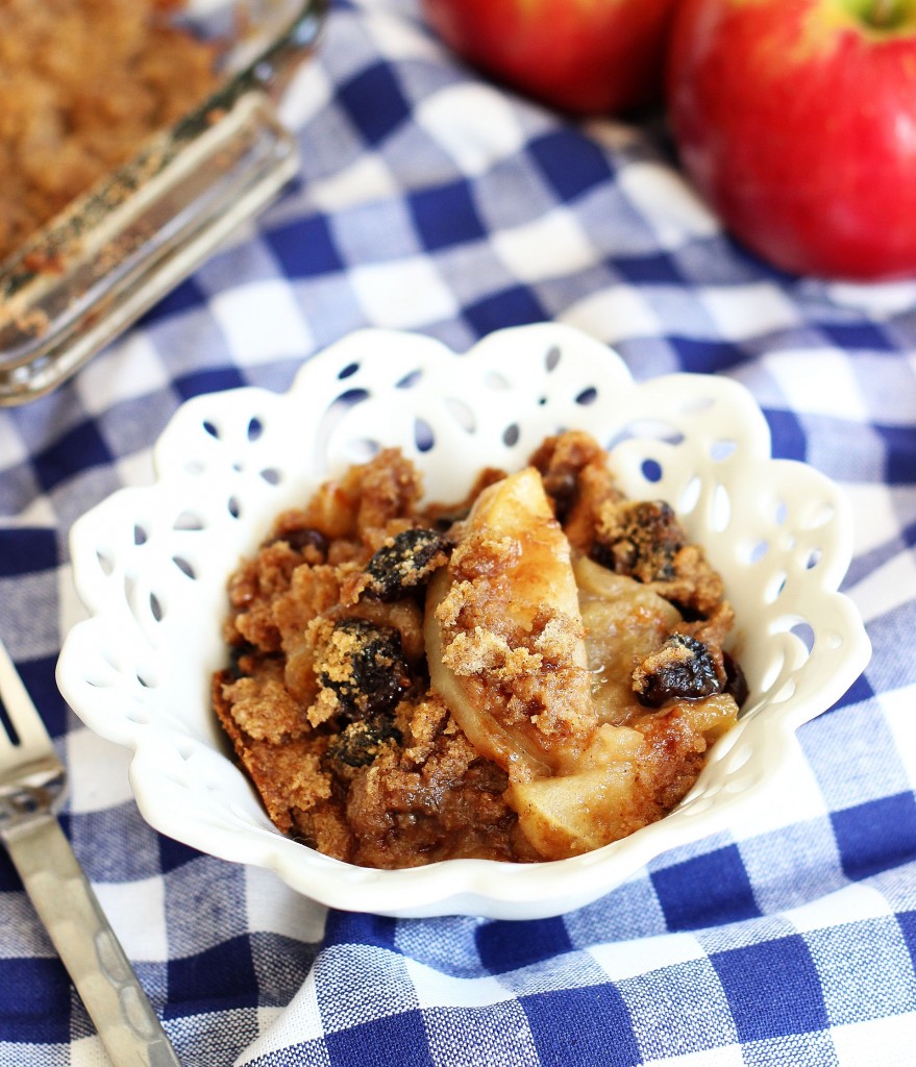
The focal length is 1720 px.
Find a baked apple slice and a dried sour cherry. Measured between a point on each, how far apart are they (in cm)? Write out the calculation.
Baked apple slice: pixel (512, 631), depth ≈ 31.3 cm
Dried sour cherry: pixel (364, 668), depth ≈ 31.6 cm
Offset across the image ≈ 2.8 cm
Depth offset = 31.6 - 31.3 = 0.3 cm
Distance = sqrt(offset across the image^2 + depth offset^2) = sqrt(2.8^2 + 0.3^2) = 2.8 cm
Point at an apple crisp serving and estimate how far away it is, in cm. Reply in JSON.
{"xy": [477, 663], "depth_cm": 30.6}
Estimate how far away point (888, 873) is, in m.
0.361
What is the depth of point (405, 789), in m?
0.308
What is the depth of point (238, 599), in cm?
34.9
